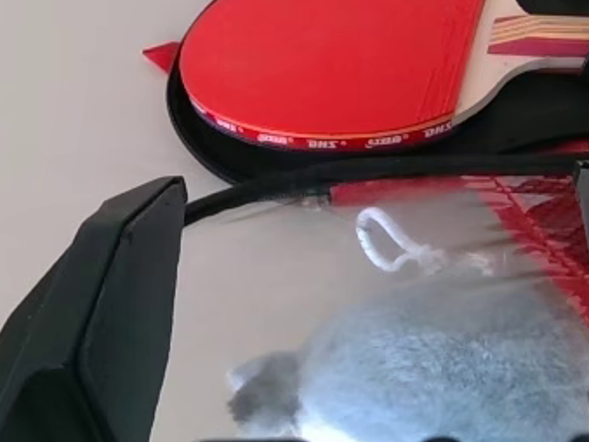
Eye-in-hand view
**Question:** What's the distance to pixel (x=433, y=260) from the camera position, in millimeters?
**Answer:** 261

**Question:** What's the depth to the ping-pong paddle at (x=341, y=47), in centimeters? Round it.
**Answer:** 32

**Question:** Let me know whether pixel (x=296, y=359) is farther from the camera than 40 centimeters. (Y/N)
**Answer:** N.

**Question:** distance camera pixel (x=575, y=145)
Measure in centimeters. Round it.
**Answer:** 27

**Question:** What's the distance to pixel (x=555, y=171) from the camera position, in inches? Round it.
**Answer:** 10

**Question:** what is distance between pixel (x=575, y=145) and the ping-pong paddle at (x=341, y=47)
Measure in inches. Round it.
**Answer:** 5

